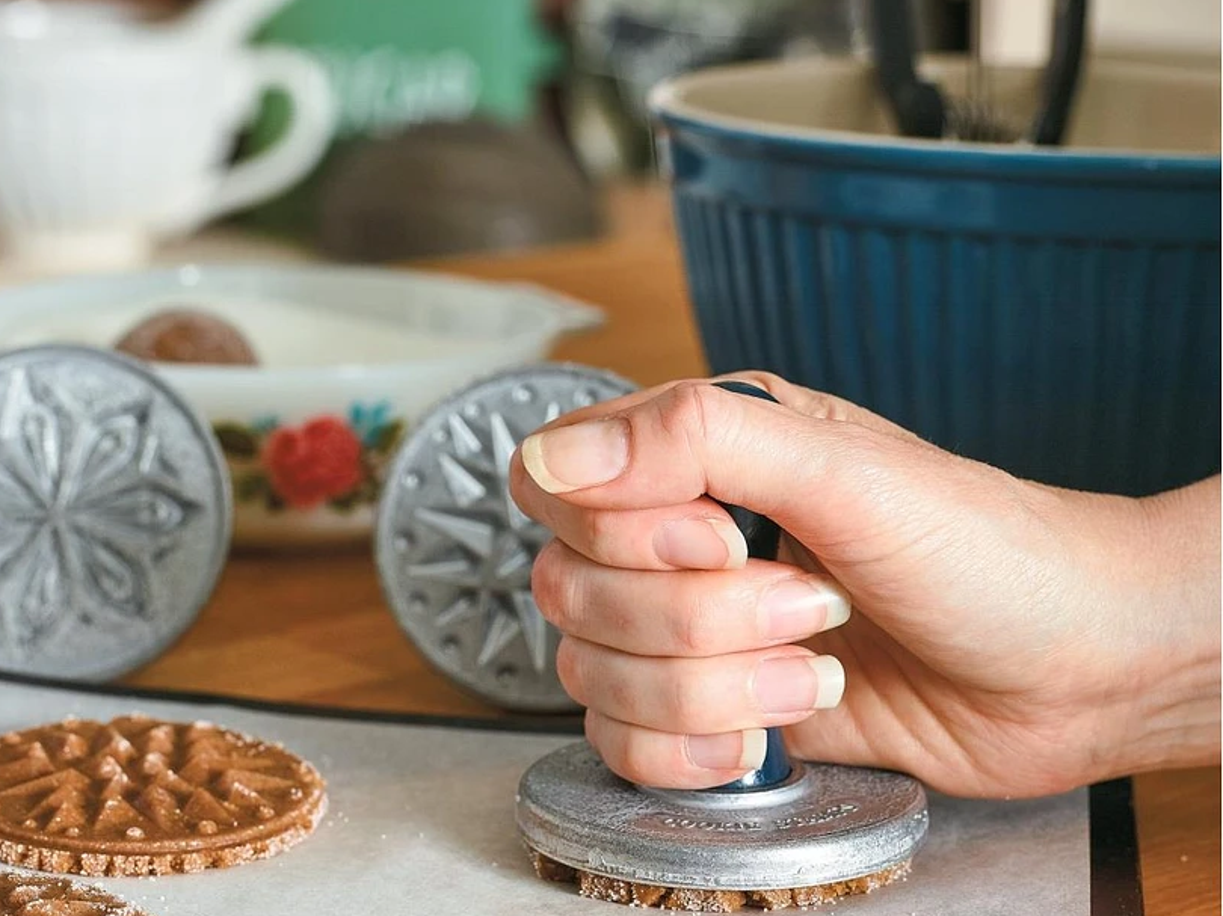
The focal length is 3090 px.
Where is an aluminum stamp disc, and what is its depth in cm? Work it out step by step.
Location: (719, 826)
Opposite edges: (520, 820), (924, 832)
Span in the image = √((924 - 520)² + (832 - 820)²) = 404 px
True span ≈ 7.7 cm
Depth = focal length × true span / span in the image = 3090 × 7.7 / 404 = 58.9 cm
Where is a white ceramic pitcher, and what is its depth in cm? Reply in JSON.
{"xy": [100, 110], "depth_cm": 144.7}
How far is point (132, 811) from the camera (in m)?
0.60
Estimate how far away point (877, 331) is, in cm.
69.8
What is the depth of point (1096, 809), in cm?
63.8
